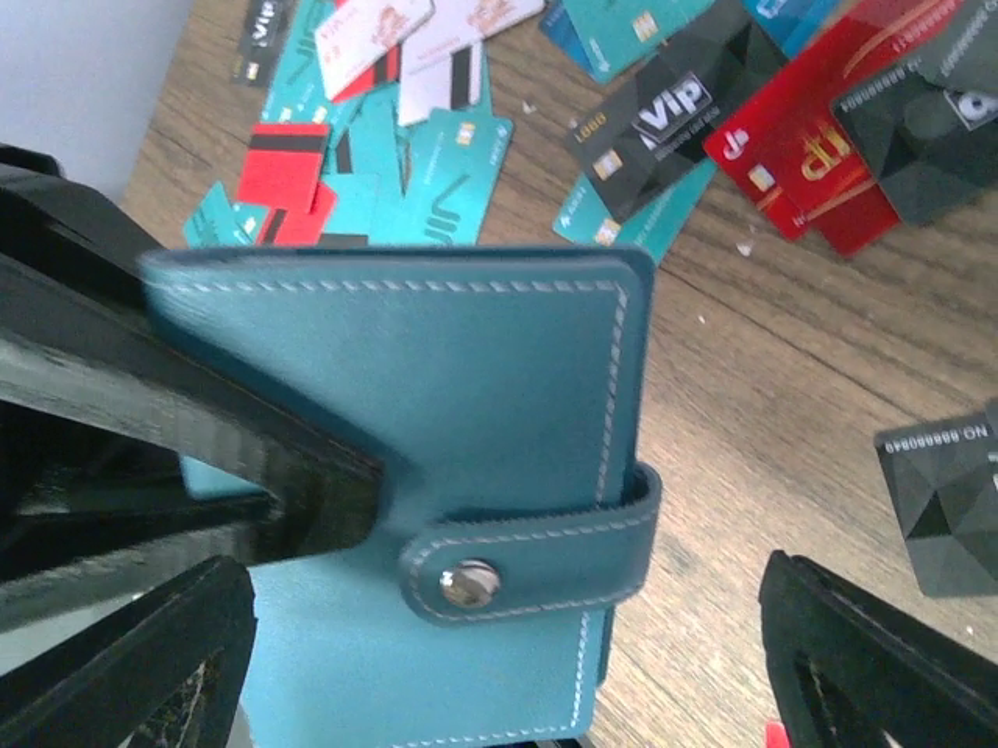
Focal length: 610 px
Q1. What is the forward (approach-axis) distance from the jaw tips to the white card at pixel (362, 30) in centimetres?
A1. 33.6cm

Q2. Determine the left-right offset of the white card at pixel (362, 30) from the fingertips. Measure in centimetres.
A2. 8.5cm to the left

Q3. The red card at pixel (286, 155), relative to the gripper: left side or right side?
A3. left

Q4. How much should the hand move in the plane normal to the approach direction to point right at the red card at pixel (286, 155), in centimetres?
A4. 14.1cm to the left, 3.4cm up

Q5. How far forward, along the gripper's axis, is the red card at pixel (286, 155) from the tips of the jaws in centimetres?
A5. 33.9cm

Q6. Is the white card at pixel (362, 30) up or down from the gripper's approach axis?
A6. up

